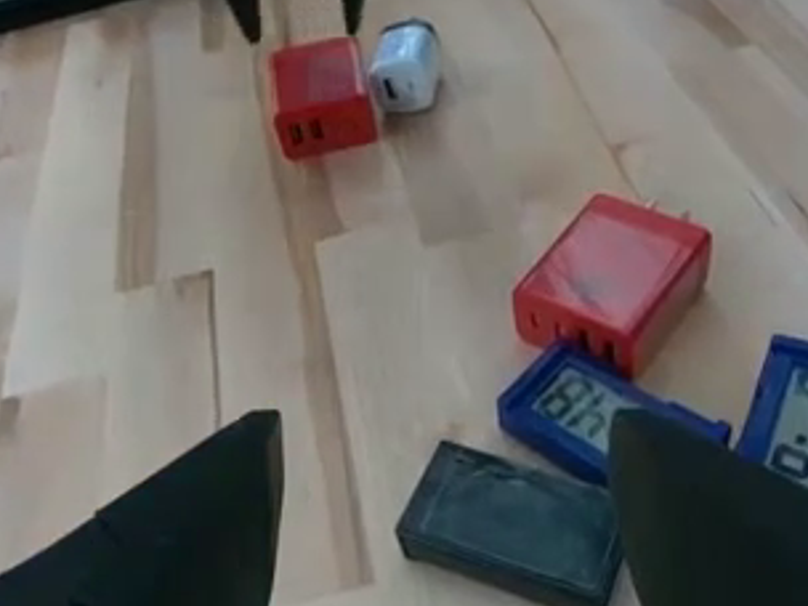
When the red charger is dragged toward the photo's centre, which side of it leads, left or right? left
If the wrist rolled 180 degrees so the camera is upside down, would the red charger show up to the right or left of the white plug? left
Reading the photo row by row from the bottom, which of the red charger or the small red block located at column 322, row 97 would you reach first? the red charger
